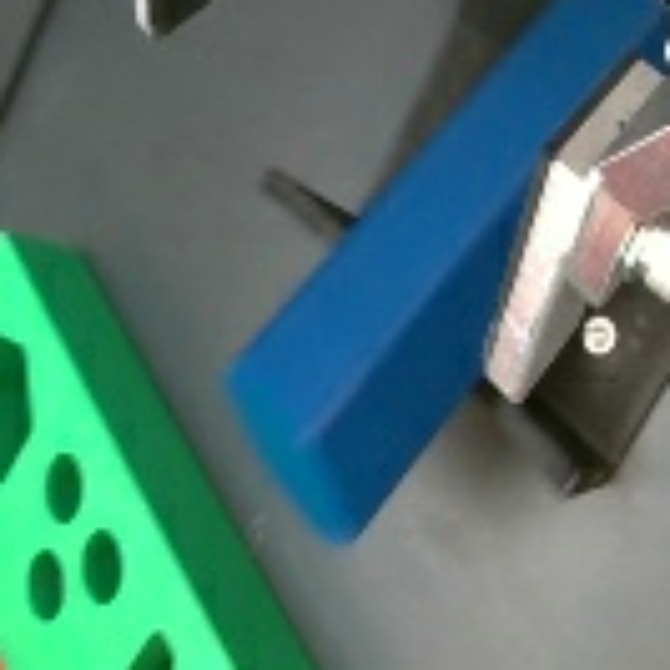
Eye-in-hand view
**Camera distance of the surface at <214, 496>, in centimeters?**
approx. 34.4 centimeters

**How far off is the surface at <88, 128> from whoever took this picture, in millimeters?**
approx. 396 millimeters

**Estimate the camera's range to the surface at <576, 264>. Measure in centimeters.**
approx. 11.9 centimeters

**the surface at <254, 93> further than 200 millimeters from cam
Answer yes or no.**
yes

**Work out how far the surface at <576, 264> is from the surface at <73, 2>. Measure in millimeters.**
approx. 360 millimeters

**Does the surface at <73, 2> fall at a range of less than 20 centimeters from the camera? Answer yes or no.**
no

